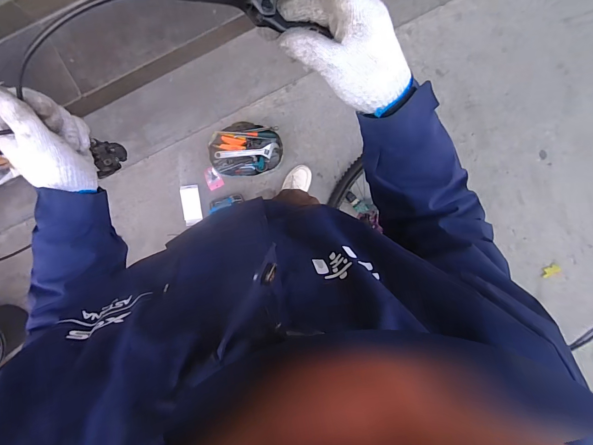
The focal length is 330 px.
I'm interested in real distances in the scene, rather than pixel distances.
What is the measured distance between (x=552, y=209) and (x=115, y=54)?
6.461 feet

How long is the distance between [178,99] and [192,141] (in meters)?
0.18

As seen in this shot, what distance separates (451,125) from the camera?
1542 millimetres

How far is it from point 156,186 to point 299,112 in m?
0.71

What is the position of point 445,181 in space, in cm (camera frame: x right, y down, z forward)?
(16.5, -4.5, 38.1)

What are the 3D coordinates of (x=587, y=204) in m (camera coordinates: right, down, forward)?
(1.313, -0.082, 1.575)

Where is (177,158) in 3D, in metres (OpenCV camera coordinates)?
(-0.520, -0.279, 1.419)

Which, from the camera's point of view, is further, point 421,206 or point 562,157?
point 562,157

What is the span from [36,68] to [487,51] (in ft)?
6.01

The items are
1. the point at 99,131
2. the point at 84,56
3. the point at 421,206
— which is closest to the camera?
the point at 421,206

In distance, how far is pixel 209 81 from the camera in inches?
53.02

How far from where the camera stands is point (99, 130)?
1.40 m

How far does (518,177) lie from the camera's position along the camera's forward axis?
1572mm

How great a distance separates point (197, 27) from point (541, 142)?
1545mm

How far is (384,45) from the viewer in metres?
0.31

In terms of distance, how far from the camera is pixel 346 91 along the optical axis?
33.0cm

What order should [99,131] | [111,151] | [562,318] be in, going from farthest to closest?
[562,318] → [99,131] → [111,151]

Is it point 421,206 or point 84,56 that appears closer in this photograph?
point 421,206

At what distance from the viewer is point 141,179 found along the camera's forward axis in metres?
1.41

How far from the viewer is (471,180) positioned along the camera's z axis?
1580 millimetres

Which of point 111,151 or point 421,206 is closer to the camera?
point 421,206

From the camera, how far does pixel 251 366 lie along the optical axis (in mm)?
129

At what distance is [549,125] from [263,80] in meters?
1.28
